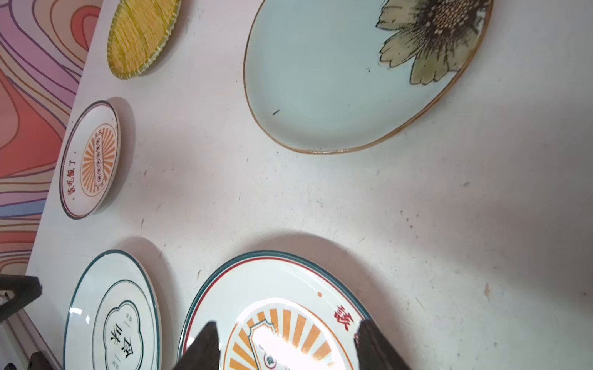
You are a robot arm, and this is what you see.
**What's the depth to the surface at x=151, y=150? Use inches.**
~13.7 inches.

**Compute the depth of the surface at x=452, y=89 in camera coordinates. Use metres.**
~0.191 metres.

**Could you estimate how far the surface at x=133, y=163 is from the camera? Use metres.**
~0.365 metres.

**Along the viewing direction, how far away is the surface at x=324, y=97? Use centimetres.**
~23.7 centimetres.

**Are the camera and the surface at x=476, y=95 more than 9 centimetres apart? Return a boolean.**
True

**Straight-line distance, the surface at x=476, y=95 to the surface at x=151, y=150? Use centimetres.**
~36.3 centimetres.

